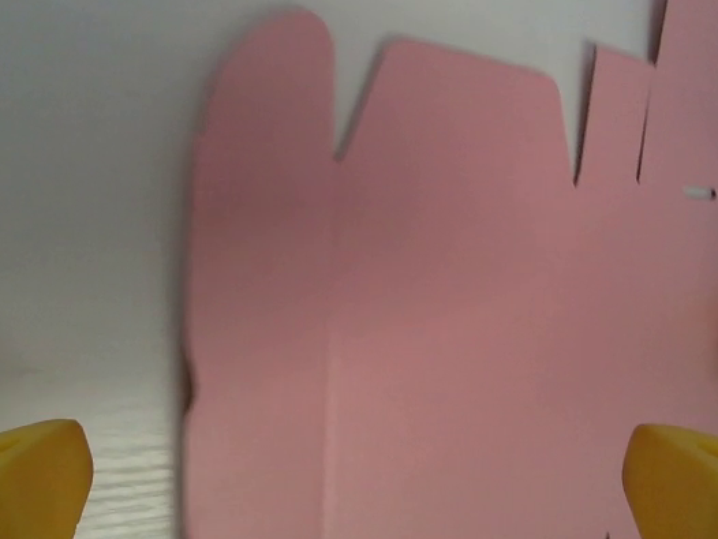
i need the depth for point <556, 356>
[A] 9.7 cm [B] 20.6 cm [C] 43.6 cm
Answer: B
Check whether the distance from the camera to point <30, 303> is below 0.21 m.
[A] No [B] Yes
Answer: B
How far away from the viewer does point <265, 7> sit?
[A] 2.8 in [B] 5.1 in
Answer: B
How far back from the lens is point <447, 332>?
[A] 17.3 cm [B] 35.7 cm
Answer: A
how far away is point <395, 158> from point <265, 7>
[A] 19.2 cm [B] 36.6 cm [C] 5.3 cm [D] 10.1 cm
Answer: C
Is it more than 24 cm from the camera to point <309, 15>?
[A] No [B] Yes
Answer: A
